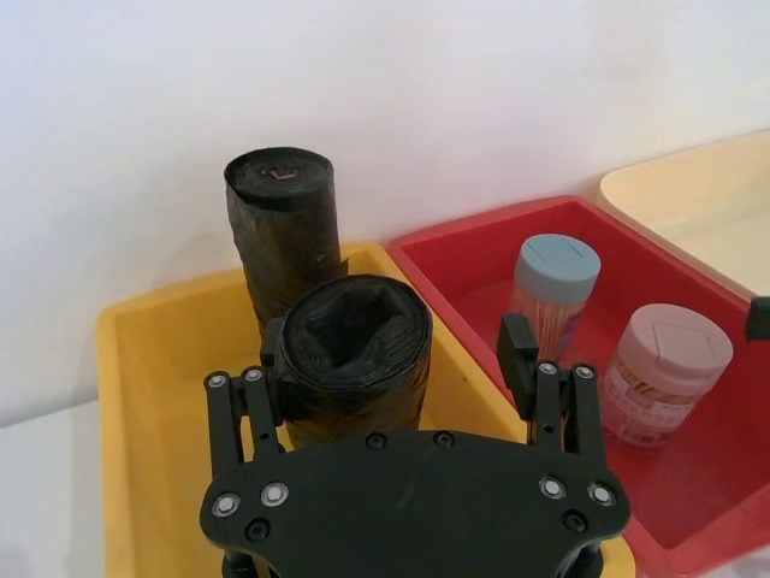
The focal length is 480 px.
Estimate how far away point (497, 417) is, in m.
0.231
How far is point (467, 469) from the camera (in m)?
0.109
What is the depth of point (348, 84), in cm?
27.3
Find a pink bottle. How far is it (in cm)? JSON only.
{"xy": [671, 355], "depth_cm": 24.3}
